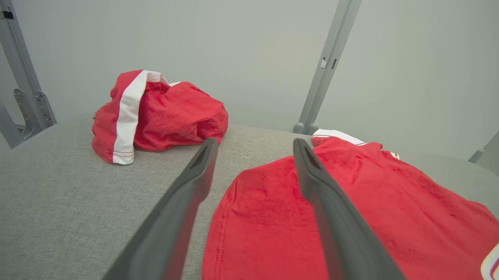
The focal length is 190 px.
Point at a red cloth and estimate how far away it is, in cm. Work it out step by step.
Location: (179, 118)
Edge pixels: (146, 70), (164, 149)
Apparent size = √((164 - 146)² + (149 - 70)²) = 81 px
Real size ≈ 12.2 cm
Distance = focal length × real size / apparent size = 190 × 12.2 / 81 = 28.6 cm
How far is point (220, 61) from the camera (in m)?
0.624
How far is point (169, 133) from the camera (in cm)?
27.7
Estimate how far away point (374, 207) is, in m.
0.254
